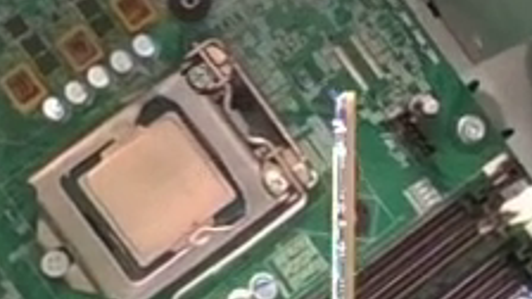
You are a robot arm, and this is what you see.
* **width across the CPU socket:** 48 mm.
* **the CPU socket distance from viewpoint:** 259 mm.
